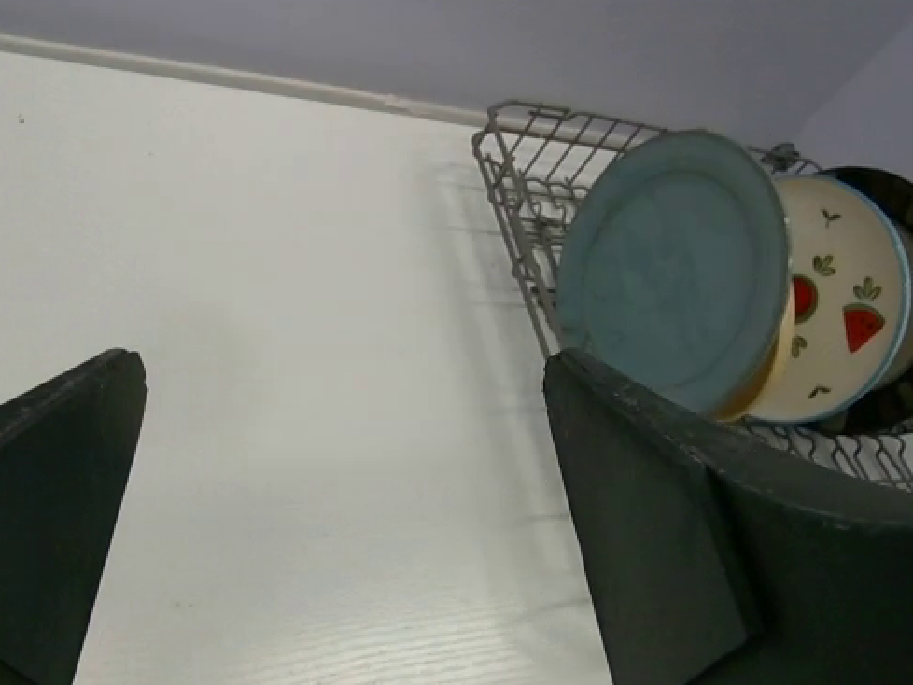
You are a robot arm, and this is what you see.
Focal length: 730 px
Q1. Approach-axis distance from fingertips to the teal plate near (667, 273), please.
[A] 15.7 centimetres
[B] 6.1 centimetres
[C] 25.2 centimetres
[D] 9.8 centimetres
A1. [C] 25.2 centimetres

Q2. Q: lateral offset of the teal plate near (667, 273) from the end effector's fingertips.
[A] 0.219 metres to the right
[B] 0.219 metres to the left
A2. [A] 0.219 metres to the right

